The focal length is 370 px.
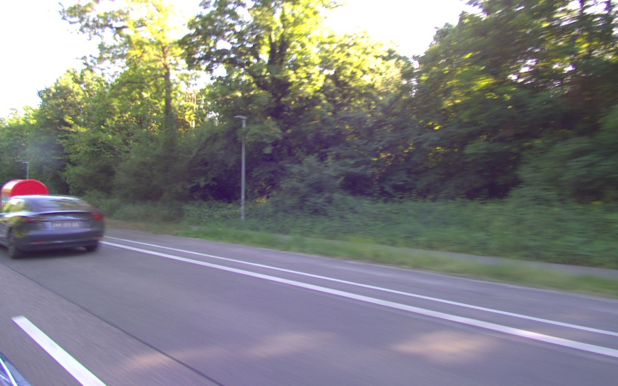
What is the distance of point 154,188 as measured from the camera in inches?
523

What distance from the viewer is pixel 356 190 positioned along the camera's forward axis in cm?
2009

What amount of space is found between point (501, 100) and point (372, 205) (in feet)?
22.0

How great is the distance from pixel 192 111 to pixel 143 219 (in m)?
42.4

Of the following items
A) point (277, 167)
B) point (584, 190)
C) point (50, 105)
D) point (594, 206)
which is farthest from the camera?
point (50, 105)

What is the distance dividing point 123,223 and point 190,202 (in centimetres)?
1601

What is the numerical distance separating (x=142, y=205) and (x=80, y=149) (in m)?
36.3

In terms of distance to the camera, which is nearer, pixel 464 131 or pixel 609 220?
pixel 609 220

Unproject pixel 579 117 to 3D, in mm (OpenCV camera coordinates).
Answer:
(10143, -2777, 14125)

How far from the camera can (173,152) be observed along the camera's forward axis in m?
22.9

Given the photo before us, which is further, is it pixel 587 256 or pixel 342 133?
pixel 342 133

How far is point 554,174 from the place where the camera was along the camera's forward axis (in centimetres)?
1183

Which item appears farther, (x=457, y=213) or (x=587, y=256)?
(x=457, y=213)

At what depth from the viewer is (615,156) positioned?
11024 mm

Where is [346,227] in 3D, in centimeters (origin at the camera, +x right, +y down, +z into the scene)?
(142, 124, 1393)

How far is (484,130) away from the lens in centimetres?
1557

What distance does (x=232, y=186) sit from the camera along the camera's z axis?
79.8 feet

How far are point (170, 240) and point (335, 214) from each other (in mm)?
6336

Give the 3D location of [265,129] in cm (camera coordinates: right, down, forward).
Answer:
(-206, -297, 1753)

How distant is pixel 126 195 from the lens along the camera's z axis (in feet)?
41.7

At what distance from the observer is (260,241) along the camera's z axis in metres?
11.7

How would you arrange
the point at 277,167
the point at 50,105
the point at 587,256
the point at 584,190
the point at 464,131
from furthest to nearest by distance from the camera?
the point at 50,105, the point at 277,167, the point at 464,131, the point at 584,190, the point at 587,256

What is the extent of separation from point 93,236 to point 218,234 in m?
6.31
